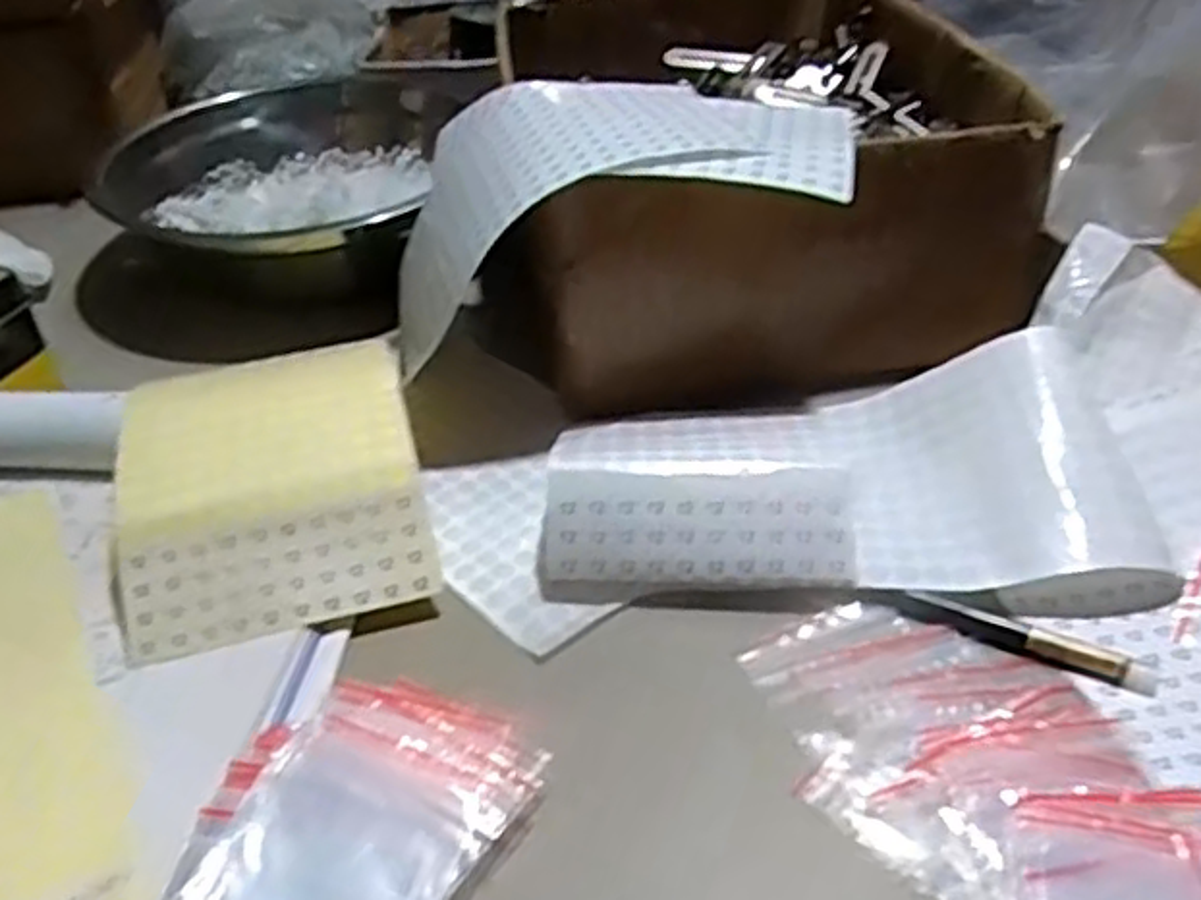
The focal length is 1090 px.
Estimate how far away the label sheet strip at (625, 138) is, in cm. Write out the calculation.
Opposite edges: (399, 298), (849, 114)
Real size ≈ 24.8 cm
Size in the image = √((849 - 399)² + (298 - 114)²) = 486 px
Distance from the camera = focal length · real size / size in the image = 1090 · 24.8 / 486 = 55.6 cm
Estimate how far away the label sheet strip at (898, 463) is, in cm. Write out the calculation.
Opposite edges: (540, 528), (1164, 532)
Real size ≈ 27.4 cm
Size in the image = √((1164 - 540)² + (532 - 528)²) = 624 px
Distance from the camera = focal length · real size / size in the image = 1090 · 27.4 / 624 = 47.9 cm
